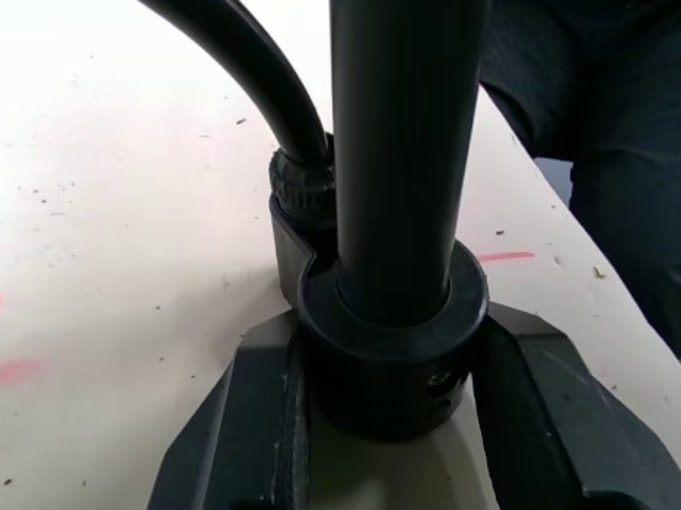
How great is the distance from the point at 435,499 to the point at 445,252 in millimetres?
41

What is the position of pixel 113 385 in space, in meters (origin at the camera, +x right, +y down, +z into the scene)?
(-0.038, 0.022, 0.095)

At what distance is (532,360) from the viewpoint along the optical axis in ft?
0.236

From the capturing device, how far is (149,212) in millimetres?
124

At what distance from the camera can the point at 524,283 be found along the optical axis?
124 mm

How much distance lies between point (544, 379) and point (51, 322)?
3.30 inches

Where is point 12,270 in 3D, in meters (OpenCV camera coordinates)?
(-0.064, 0.003, 0.110)

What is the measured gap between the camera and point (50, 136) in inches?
5.43

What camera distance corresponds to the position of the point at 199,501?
0.191ft

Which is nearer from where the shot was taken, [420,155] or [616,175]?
[420,155]

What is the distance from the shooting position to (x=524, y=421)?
0.069 m

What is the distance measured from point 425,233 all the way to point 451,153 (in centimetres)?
1.1

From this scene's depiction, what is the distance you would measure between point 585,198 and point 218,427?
0.529 m

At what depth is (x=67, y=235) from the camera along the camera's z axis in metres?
0.117

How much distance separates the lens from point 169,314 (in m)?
0.106

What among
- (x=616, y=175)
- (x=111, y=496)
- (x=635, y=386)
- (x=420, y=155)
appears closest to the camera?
(x=420, y=155)

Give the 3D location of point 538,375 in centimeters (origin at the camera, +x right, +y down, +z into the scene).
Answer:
(2.4, 1.5, 7.0)

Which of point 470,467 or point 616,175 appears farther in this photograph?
point 616,175

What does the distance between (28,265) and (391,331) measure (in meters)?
0.076

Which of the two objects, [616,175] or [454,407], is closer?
[454,407]

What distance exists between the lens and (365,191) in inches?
2.61

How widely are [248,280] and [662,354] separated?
0.084 m

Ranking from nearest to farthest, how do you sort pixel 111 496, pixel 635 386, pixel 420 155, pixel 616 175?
pixel 420 155, pixel 111 496, pixel 635 386, pixel 616 175
